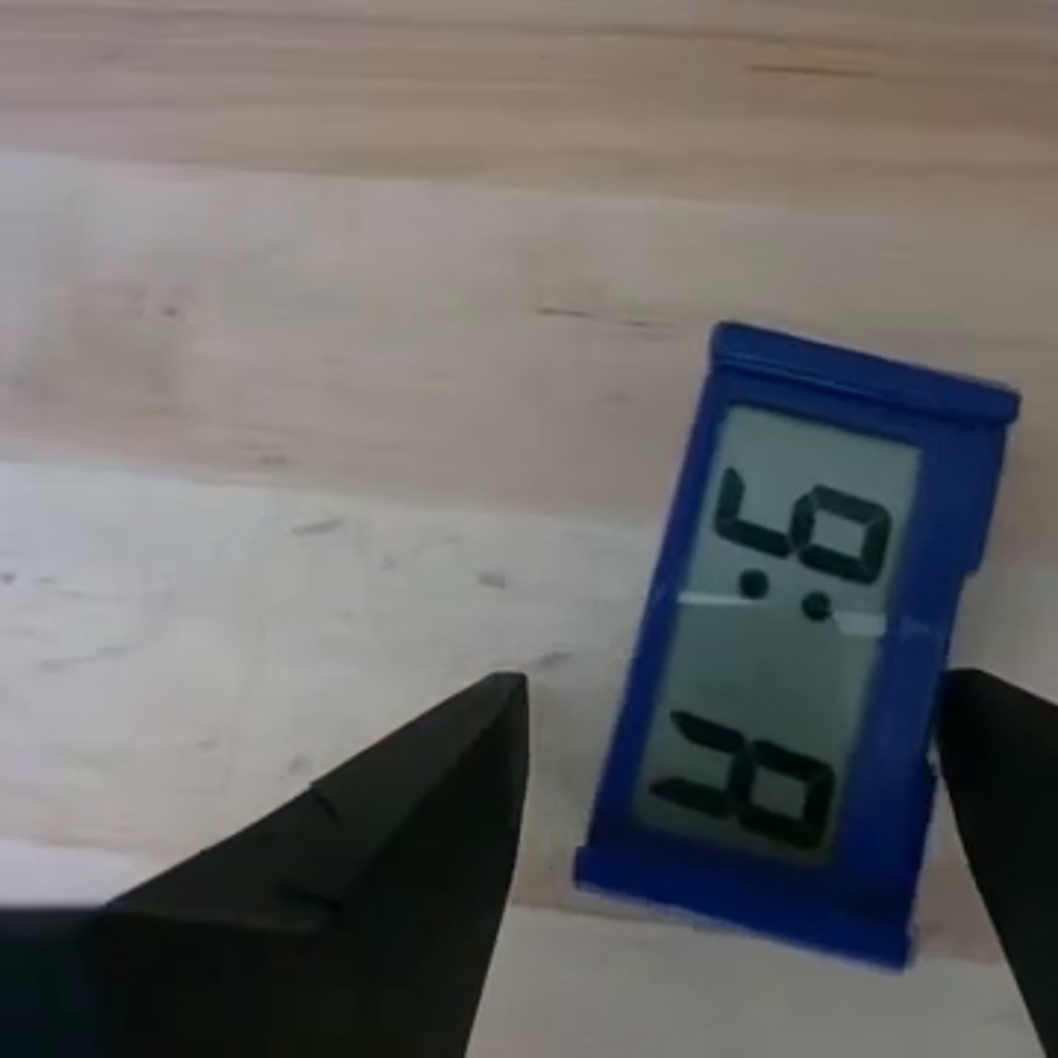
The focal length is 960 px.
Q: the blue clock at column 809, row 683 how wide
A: 0.031 m
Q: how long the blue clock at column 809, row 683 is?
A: 0.059 m
